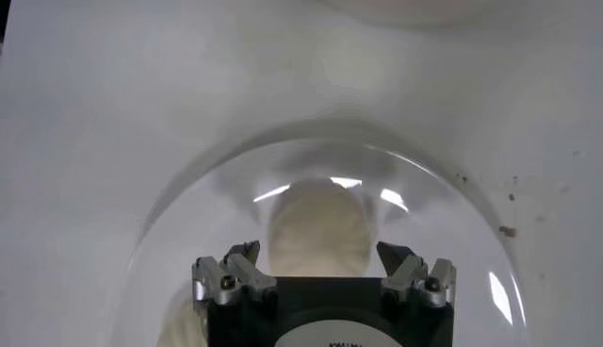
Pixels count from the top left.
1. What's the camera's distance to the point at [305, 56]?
26.3 cm
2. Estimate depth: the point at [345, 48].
26.4 cm
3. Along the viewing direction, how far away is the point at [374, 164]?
24.2 cm
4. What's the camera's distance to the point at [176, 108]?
25.7 cm
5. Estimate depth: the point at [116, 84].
25.7 cm
